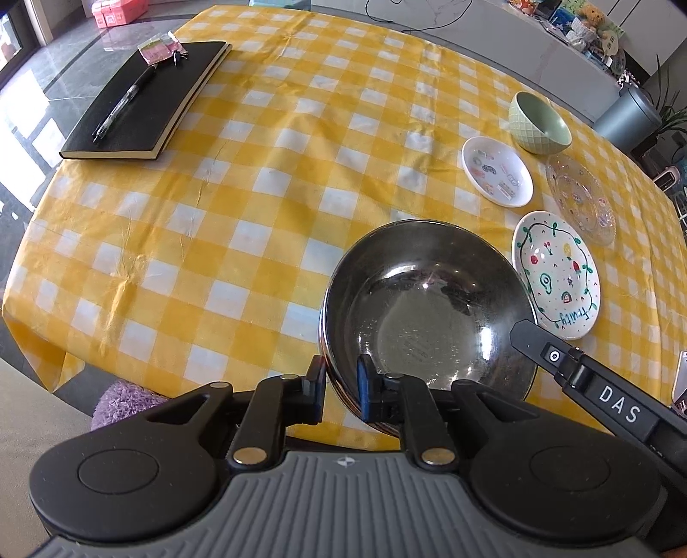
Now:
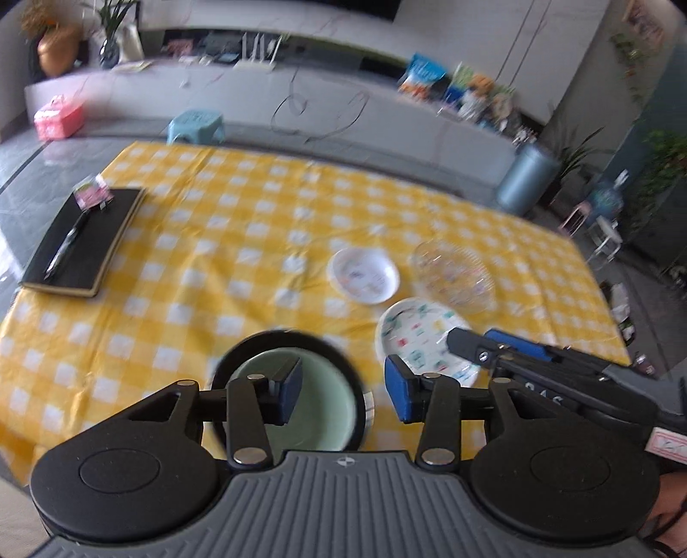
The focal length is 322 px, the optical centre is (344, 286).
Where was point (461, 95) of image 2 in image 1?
[569, 20]
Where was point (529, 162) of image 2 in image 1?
[631, 107]
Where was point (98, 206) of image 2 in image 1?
[169, 60]
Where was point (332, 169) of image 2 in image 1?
[453, 52]
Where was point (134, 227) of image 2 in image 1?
[214, 83]
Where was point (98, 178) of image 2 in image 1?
[168, 36]
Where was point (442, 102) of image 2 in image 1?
[548, 23]
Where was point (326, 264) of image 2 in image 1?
[455, 149]
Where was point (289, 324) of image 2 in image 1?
[413, 211]
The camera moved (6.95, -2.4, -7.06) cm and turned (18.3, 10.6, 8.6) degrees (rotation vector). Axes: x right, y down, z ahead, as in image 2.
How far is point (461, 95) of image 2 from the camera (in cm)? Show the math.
Match in image 1: (569, 20)
Lens distortion: too large to triangulate
Estimated depth: about 148.8 cm
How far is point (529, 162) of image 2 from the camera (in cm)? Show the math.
Match in image 1: (631, 107)
Lens distortion: too large to triangulate
Estimated depth: about 140.7 cm
